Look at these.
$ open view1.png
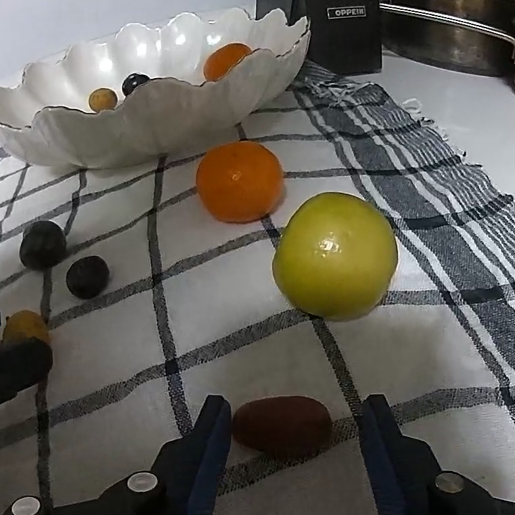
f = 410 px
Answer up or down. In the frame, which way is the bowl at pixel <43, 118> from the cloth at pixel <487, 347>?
up
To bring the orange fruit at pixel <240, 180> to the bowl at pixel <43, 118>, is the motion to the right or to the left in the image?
left
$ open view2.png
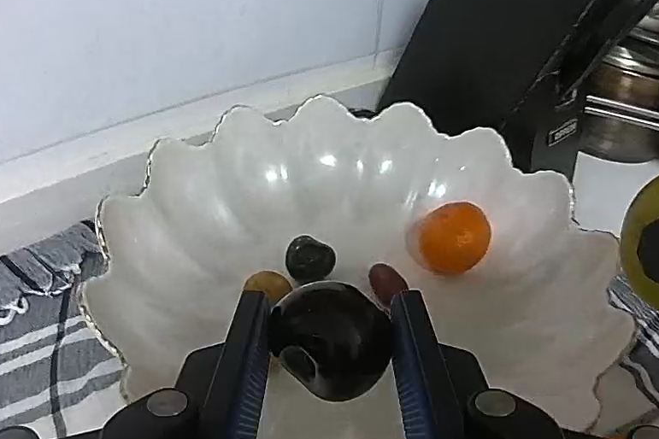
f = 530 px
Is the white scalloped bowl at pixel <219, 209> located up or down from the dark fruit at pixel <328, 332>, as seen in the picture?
up
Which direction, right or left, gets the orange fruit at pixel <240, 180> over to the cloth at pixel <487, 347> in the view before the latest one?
right
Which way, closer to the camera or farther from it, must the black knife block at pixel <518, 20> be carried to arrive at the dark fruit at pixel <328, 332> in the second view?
closer
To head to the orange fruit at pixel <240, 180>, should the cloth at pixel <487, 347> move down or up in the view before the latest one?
up
